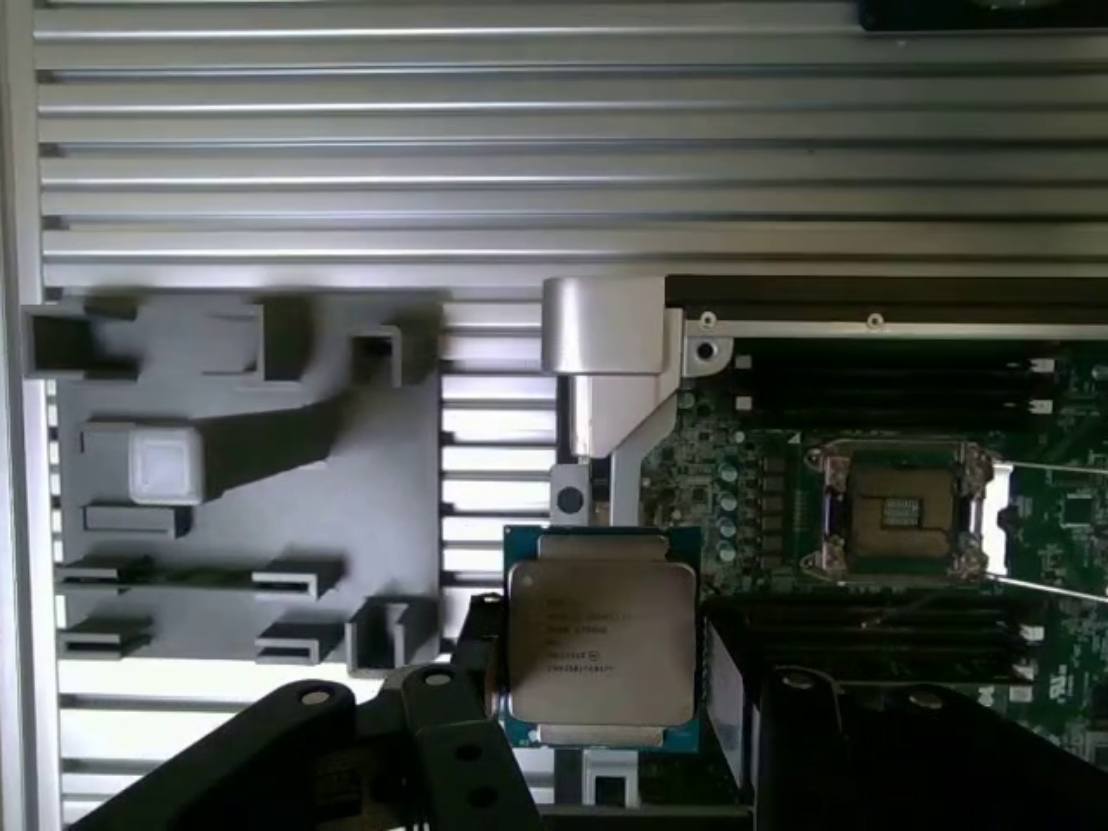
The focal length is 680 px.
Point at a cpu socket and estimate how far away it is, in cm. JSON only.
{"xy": [902, 501], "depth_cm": 35.3}
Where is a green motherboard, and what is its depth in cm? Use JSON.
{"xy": [733, 475], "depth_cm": 35.0}
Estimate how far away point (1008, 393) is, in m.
0.345
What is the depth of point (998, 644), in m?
0.353
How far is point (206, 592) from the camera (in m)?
0.365
